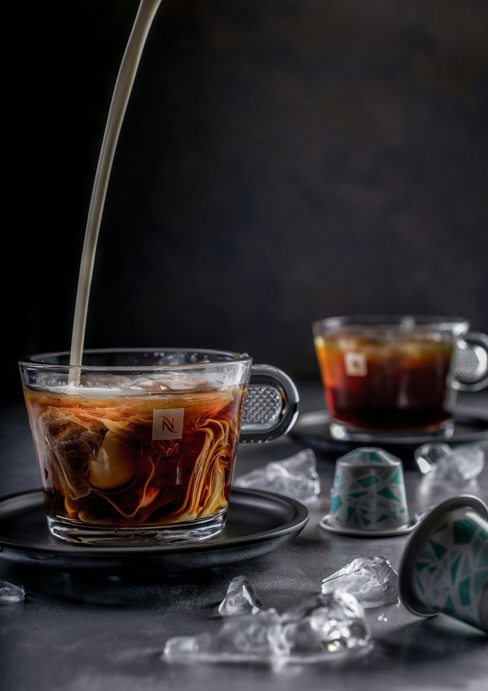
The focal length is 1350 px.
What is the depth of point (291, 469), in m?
0.600
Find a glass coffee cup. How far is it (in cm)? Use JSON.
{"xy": [148, 439], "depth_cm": 45.4}
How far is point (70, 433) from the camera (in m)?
0.459
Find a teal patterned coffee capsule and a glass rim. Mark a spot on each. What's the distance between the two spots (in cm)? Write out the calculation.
Teal patterned coffee capsule: at (369, 494), depth ~ 52.0 cm
Glass rim: at (132, 367), depth ~ 44.7 cm
Difference across the image ~ 9.9 cm
Depth difference = 52.0 - 44.7 = 7.3 cm
Distance = sqrt(difference across the image**2 + depth difference**2) = sqrt(9.9**2 + 7.3**2) = 12.3 cm
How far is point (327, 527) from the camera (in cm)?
52.9
